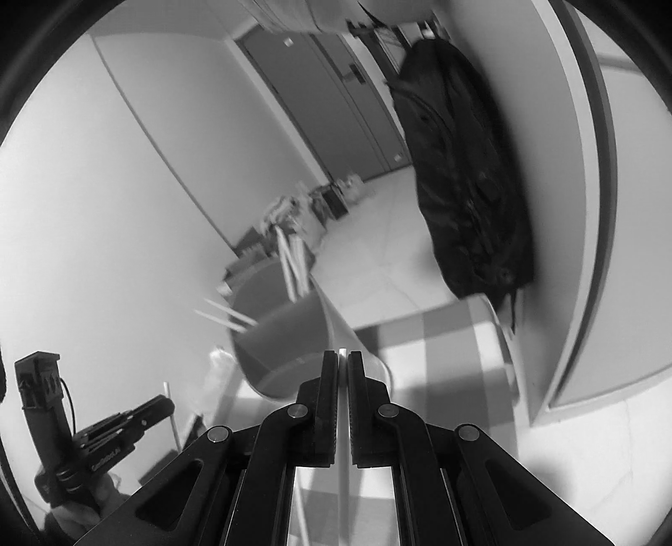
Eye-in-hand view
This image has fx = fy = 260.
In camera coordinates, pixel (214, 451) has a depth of 5.8 centimetres.
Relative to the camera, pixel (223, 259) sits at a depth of 132.8 centimetres.
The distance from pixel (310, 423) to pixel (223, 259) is 142.9 centimetres.
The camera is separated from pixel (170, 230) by 105.2 centimetres.
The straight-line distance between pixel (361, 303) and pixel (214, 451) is 107.1 centimetres.
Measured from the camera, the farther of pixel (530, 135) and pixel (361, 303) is pixel (361, 303).
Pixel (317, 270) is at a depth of 152.6 centimetres.
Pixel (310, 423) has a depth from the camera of 7.7 centimetres.
